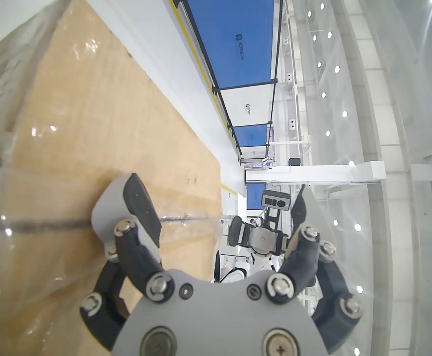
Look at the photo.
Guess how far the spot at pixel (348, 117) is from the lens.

7.74 m.

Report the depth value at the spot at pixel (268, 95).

3.07 m.

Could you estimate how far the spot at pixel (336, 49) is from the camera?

7.51 m.

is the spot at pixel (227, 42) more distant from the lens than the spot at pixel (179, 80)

Yes.

